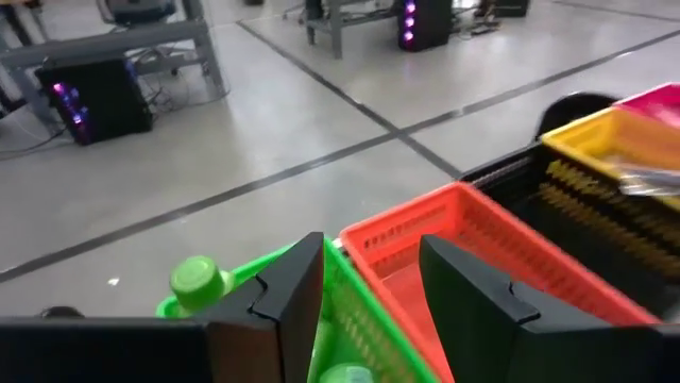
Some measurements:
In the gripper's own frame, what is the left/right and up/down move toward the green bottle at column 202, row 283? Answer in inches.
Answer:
2.9 inches to the left and 1.5 inches down
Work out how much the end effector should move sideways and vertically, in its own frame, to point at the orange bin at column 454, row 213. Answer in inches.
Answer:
3.1 inches to the right and 2.1 inches down
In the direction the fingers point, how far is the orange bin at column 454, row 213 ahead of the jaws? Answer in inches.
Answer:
6.2 inches
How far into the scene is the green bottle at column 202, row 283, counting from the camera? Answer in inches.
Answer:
6.2 inches
